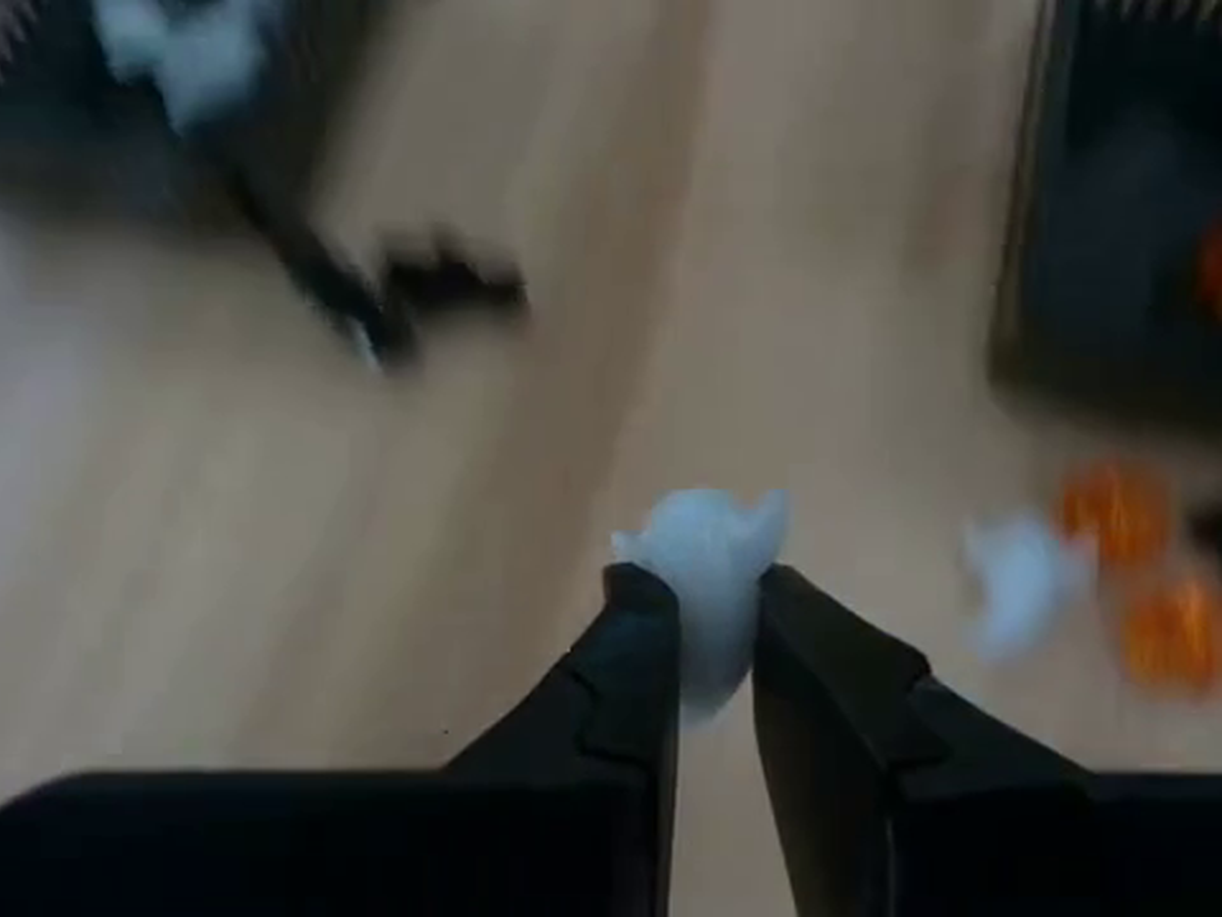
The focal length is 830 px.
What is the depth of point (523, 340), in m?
0.196
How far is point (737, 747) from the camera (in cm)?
16.7
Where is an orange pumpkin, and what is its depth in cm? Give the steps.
Location: (1179, 627)
Endpoints: (1185, 576), (1185, 689)
Apparent size = 689 - 576 = 113 px
Actual size ≈ 2.4 cm
Depth = focal length × actual size / apparent size = 830 × 2.4 / 113 = 17.6 cm
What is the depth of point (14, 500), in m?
0.182
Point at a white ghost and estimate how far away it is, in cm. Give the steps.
Location: (1034, 569)
Endpoints: (1025, 515), (1040, 631)
Apparent size = √((1040 - 1025)² + (631 - 515)²) = 117 px
Actual size ≈ 2.5 cm
Depth = focal length × actual size / apparent size = 830 × 2.5 / 117 = 17.7 cm
